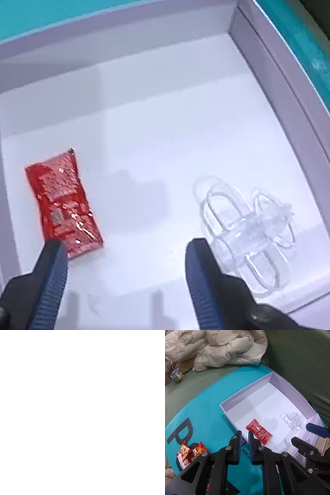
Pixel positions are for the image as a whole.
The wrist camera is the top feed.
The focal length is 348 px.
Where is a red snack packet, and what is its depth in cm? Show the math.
Location: (64, 202)
Edges: (39, 214), (86, 199)
Size in pixels = sqrt((86 - 39)^2 + (214 - 199)^2) = 49 px
True size: about 3.4 cm
Depth = focal length * true size / size in pixels = 348 * 3.4 / 49 = 24.1 cm
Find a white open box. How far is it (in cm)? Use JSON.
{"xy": [105, 30], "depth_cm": 24.9}
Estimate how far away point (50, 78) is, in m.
0.277
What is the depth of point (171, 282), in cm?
20.7
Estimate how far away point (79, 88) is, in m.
0.272
